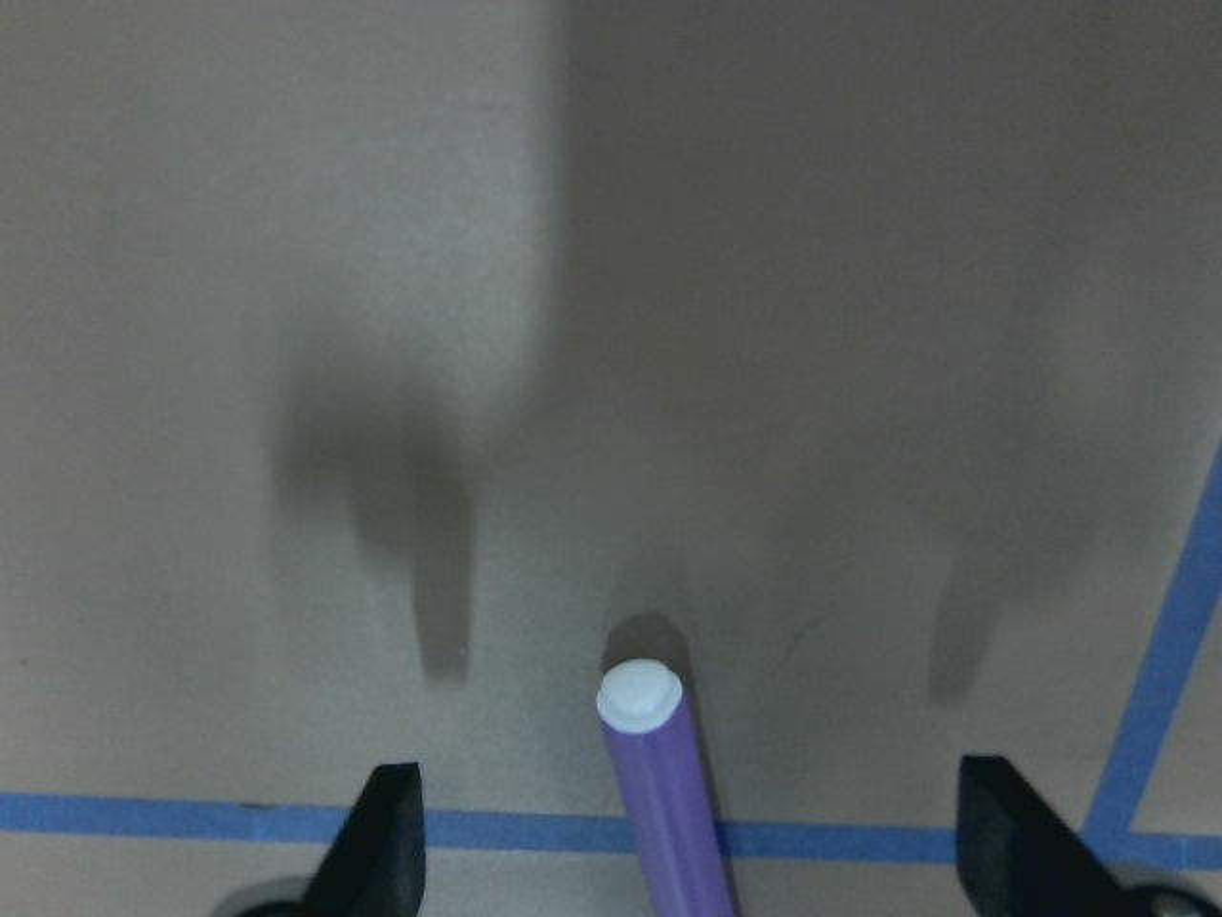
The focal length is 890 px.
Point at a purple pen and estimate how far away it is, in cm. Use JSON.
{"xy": [642, 705], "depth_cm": 15.3}
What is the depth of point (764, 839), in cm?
18.2
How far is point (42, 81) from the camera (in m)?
0.121
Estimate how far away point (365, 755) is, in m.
0.170
